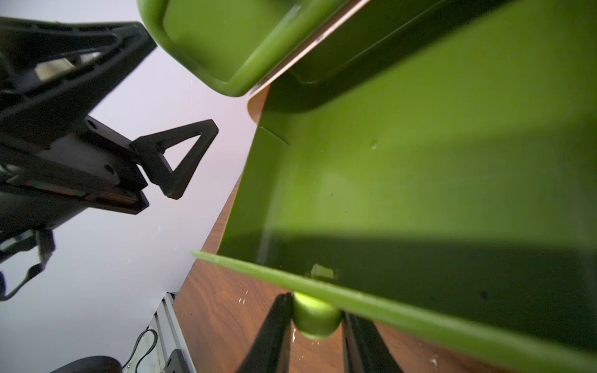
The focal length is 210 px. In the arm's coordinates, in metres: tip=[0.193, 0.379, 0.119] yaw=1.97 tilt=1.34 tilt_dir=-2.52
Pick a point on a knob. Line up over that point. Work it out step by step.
Knob: at (314, 322)
Spot straight below the gripper: (401, 342)
Offset right in the picture ≈ 0.010 m (measured parallel to the ground, though from here the point appears left of the landing spot)
Offset up in the picture ≈ -0.008 m (measured parallel to the ground, though from here the point appears above the landing spot)
Picture right, in the arm's axes = (cos(yaw), sin(yaw)) = (cos(1.97), sin(1.97)) = (-0.389, 0.921)
Picture up, in the arm's axes = (-sin(yaw), cos(yaw)) = (-0.921, -0.389)
Move = offset right · picture right + offset up · picture up = 0.010 · (-0.389, 0.921) + (-0.008) · (-0.921, -0.389) = (0.003, 0.012) m
Goal = tip + move = (0.193, 0.379) + (0.003, 0.012) = (0.196, 0.391) m
Length of the move = √(0.003² + 0.012²) = 0.012 m
Lined up already (within 0.02 m)? 0.012 < 0.02, so yes
